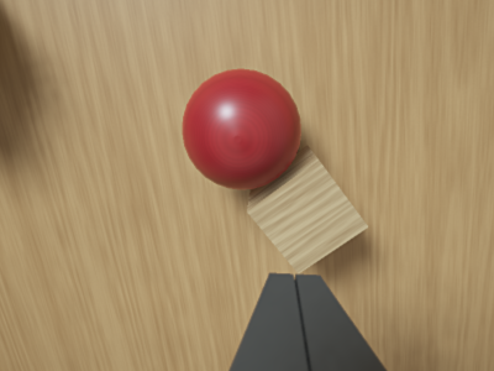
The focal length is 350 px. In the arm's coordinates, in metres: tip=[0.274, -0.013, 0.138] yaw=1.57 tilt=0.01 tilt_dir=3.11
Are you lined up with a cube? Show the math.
Cube: pixel (304, 212)
Spot straight below the gripper: (284, 226)
Error right in the picture ≈ 0.008 m
Error up in the picture ≈ 0.006 m
Picture right, in the arm's axes = (cos(yaw), sin(yaw)) = (cos(1.57), sin(1.57)) = (0.001, 1.000)
Picture up, in the arm's axes = (-sin(yaw), cos(yaw)) = (-1.000, 0.001)
Move = error right * picture right + error up * picture up = 0.008 * (0.001, 1.000) + 0.006 * (-1.000, 0.001) = (-0.006, 0.008) m
Goal = tip + move = (0.274, -0.013) + (-0.006, 0.008) = (0.268, -0.005) m
Length of the move = sqrt((-0.006)^2 + 0.008^2) = 0.010 m
Lined up (within 0.02 m)? 0.010 < 0.02, so yes
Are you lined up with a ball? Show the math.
Ball: pixel (241, 129)
Spot straight below the gripper: (284, 226)
Error right in the picture ≈ -0.017 m
Error up in the picture ≈ 0.039 m
Picture right, in the arm's axes = (cos(yaw), sin(yaw)) = (cos(1.57), sin(1.57)) = (0.001, 1.000)
Picture up, in the arm's axes = (-sin(yaw), cos(yaw)) = (-1.000, 0.001)
Move = error right * picture right + error up * picture up = -0.017 * (0.001, 1.000) + 0.039 * (-1.000, 0.001) = (-0.039, -0.017) m
Goal = tip + move = (0.274, -0.013) + (-0.039, -0.017) = (0.235, -0.030) m
Length of the move = sqrt((-0.039)^2 + (-0.017)^2) = 0.043 m
Lined up (within 0.02 m)? 0.043 >= 0.02, so no
